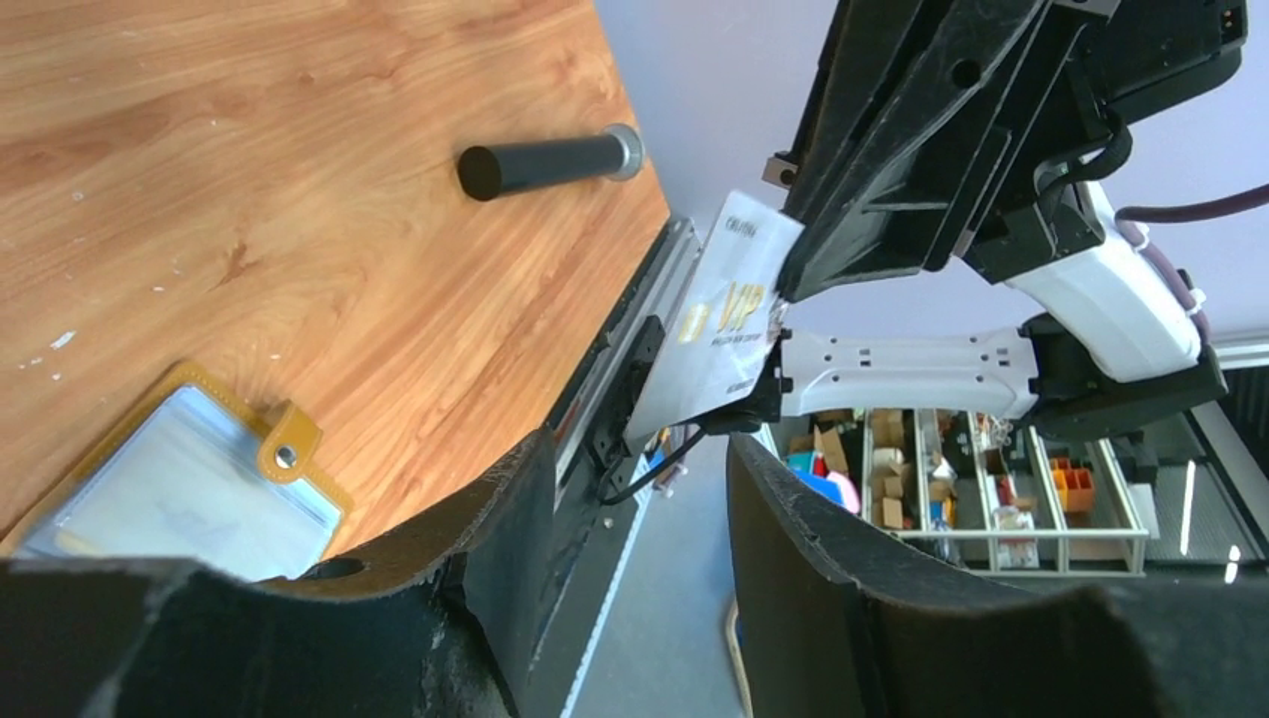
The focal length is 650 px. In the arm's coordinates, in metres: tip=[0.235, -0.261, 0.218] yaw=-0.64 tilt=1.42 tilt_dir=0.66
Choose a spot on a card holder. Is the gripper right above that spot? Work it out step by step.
Card holder: at (199, 485)
Spot straight below the gripper: (171, 500)
Offset right in the image ≈ 0.009 m
Offset up in the image ≈ 0.007 m
Image right, in the arm's axes = (cos(yaw), sin(yaw)) = (cos(-0.64), sin(-0.64)) = (0.802, -0.597)
Image up, in the arm's axes = (-sin(yaw), cos(yaw)) = (0.597, 0.802)
Move = offset right * image right + offset up * image up = 0.009 * (0.802, -0.597) + 0.007 * (0.597, 0.802) = (0.011, 0.000) m
Target = tip + move = (0.235, -0.261) + (0.011, 0.000) = (0.246, -0.261) m
Length of the move = sqrt(0.011^2 + 0.000^2) = 0.011 m
Lined up (within 0.02 m)? 0.011 < 0.02, so yes
